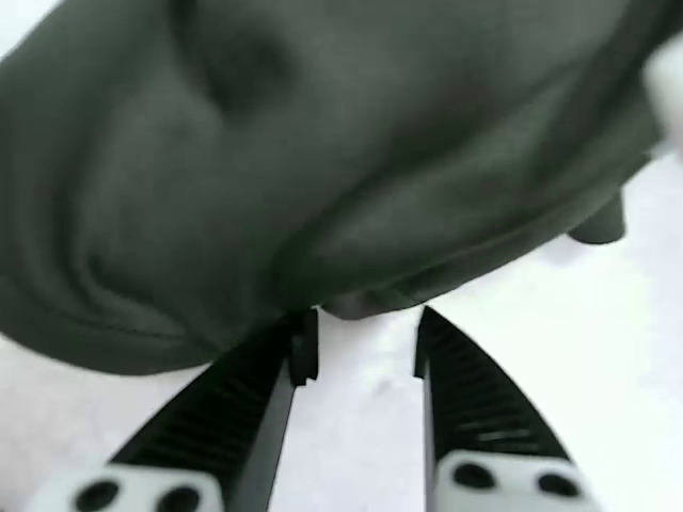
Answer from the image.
**Question:** Find the depth of the spot at (655, 334).
**Answer:** About 5.7 inches

**Question:** What distance is the spot at (498, 341) from the camera at?
**Answer:** About 5.8 inches

**Question:** Tell me how far into the scene the spot at (210, 113) sits, measured from the camera.
**Answer:** About 4.7 inches

